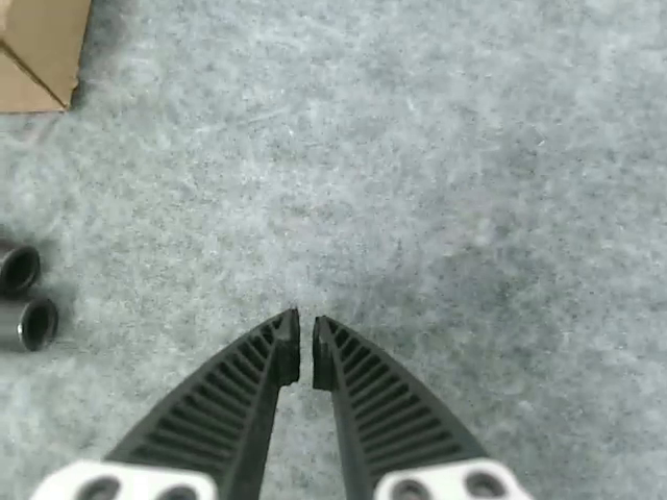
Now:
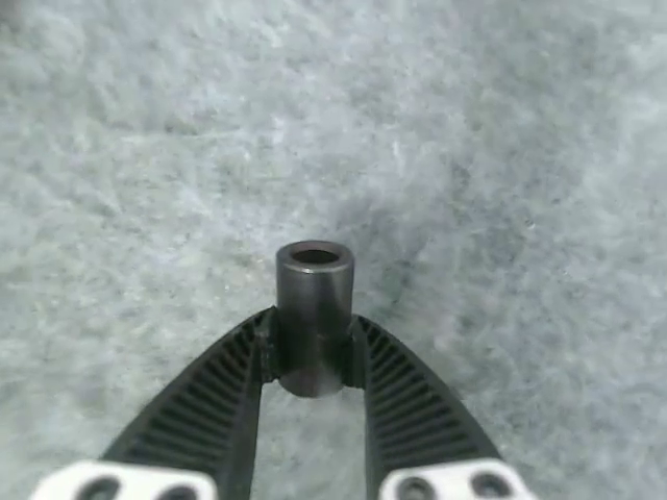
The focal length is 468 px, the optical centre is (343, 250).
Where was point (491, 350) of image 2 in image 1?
[530, 254]
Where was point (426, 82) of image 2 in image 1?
[428, 55]
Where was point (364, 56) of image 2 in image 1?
[374, 45]
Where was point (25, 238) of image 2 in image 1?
[124, 218]
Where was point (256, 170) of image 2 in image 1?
[300, 140]
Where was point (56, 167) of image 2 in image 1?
[145, 162]
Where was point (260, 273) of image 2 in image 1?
[313, 218]
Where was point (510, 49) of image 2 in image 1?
[493, 19]
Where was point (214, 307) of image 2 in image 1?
[278, 251]
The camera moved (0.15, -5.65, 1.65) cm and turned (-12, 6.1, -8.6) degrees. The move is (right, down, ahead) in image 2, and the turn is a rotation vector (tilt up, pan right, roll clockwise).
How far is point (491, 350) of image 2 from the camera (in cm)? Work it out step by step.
Same point in image 1: (530, 254)
Lens distortion: small
Without the rotation = (530, 254) rotated by (12, -6.1, 8.6) degrees = (481, 181)
Parallax in y = 181 − 350 = -169 px
Pixels from centre = 181 − 250 = -69 px
Depth = (focal length × move down − pixels from centre × move ahead) ÷ parallax = (468 × (-5.65) − (-69) × 1.65) ÷ (-169) = (-2644.2 − (-113.85)) ÷ (-169) = -2530.35 ÷ (-169) = 15.0 cm
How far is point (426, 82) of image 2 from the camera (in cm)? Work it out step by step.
Same point in image 1: (428, 55)
Lens distortion: small
Without the rotation = (428, 55) rotated by (12, -6.1, 8.6) degrees = (423, -54)
Parallax in y = -54 − 82 = -136 px
Pixels from centre = -54 − 250 = -304 px
Depth = (focal length × move down − pixels from centre × move ahead) ÷ parallax = (468 × (-5.65) − (-304) × 1.65) ÷ (-136) = (-2644.2 − (-501.6)) ÷ (-136) = -2142.6 ÷ (-136) = 15.8 cm
